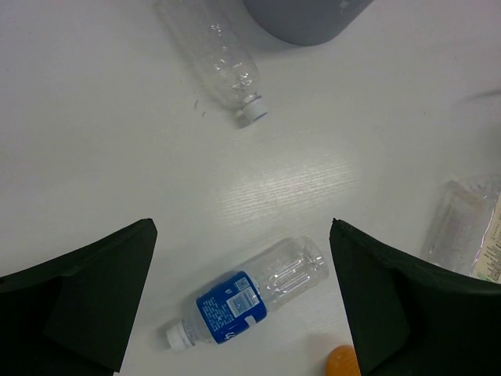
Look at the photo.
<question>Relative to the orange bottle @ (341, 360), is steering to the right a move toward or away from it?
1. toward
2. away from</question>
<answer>1</answer>
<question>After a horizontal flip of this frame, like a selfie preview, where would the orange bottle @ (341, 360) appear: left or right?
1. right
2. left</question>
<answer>2</answer>
